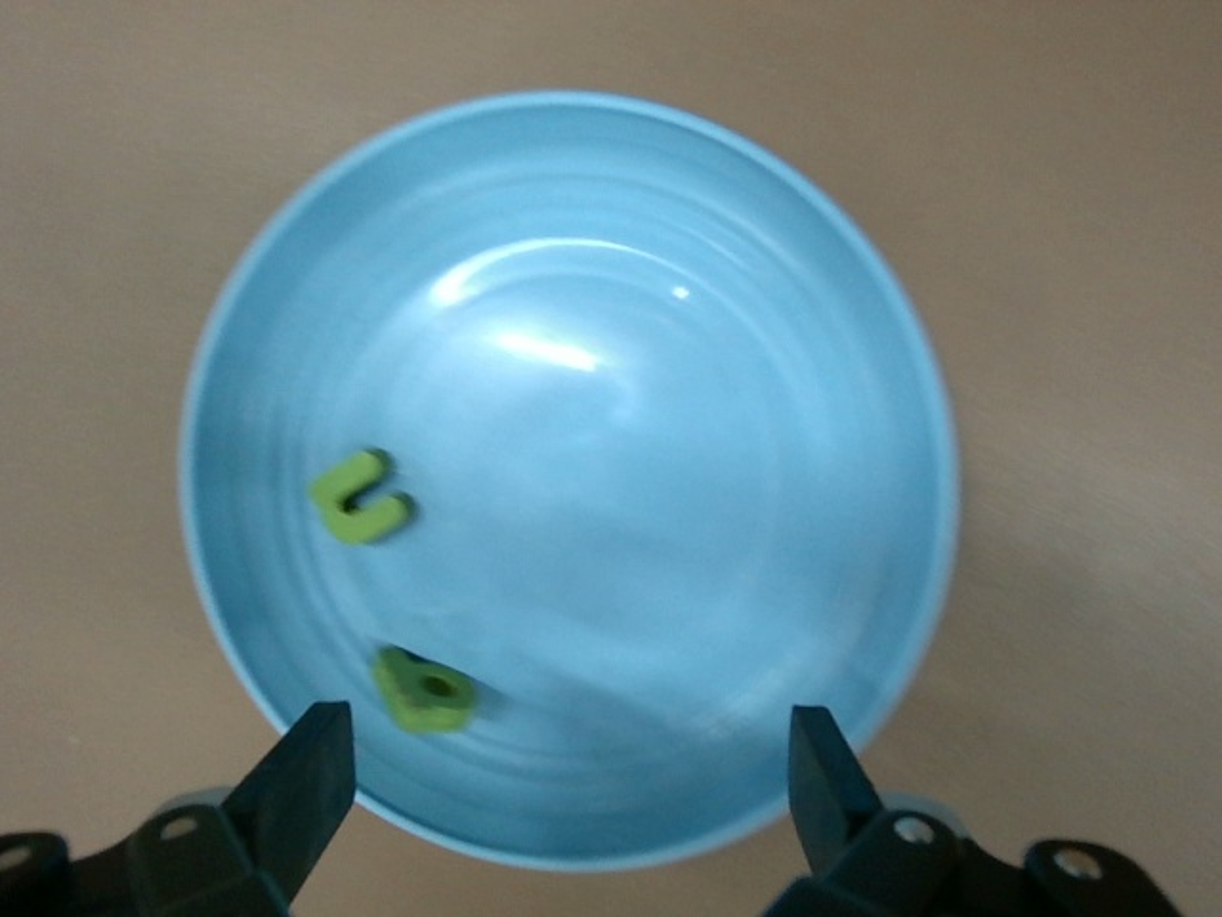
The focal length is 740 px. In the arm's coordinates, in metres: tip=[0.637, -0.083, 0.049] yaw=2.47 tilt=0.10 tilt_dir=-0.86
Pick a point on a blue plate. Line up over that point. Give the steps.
Blue plate: pixel (629, 478)
Where the gripper would land: (597, 673)
Error right in the picture ≈ 0.010 m
Error up in the picture ≈ 0.055 m
Picture right, in the arm's axes = (cos(yaw), sin(yaw)) = (cos(2.47), sin(2.47)) = (-0.783, 0.622)
Picture up, in the arm's axes = (-sin(yaw), cos(yaw)) = (-0.622, -0.783)
Move = error right × picture right + error up × picture up = 0.010 × (-0.783, 0.622) + 0.055 × (-0.622, -0.783) = (-0.042, -0.037) m
New position = tip + move = (0.637, -0.083) + (-0.042, -0.037) = (0.595, -0.120) m
Distance to move = √((-0.042)² + (-0.037)²) = 0.056 m
Lined up before moving (within 0.02 m)? 0.056 ≥ 0.02, so no
